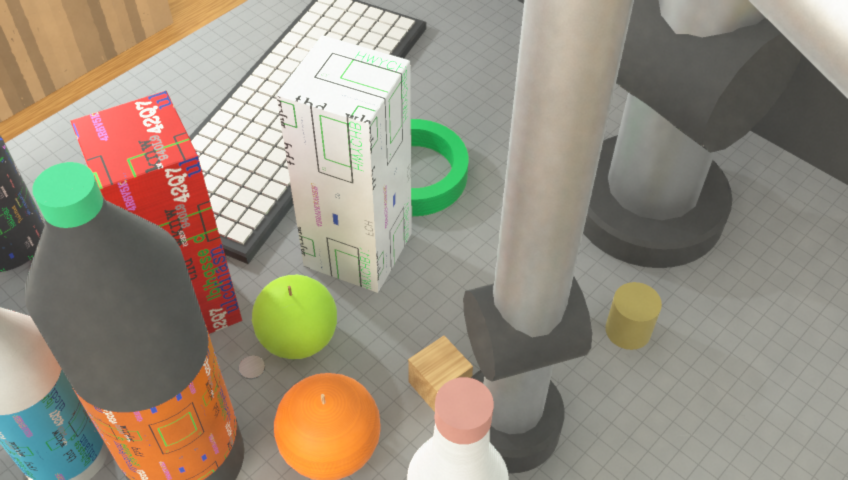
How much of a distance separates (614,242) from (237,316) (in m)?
0.328

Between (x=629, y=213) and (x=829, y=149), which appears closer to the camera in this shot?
(x=629, y=213)

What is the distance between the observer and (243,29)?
1.015 meters

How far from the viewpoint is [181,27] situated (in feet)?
7.714

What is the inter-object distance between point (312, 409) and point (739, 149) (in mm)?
509

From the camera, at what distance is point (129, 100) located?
945mm

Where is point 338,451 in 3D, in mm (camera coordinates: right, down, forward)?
(-60, 147, 646)

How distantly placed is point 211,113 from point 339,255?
238mm

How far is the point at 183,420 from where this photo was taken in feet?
1.918

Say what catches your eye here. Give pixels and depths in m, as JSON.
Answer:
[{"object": "bottle", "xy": [129, 334], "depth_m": 0.497}, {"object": "box", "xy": [162, 190], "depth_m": 0.629}]

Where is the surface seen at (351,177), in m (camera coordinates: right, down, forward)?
(-0.054, -0.047, 0.691)

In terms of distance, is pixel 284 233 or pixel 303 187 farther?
pixel 284 233

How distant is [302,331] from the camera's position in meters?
0.714

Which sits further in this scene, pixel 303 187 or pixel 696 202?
pixel 696 202

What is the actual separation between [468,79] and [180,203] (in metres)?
0.413

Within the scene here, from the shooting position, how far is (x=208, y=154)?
2.877 ft

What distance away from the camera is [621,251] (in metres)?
0.808

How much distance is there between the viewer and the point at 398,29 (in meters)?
0.990
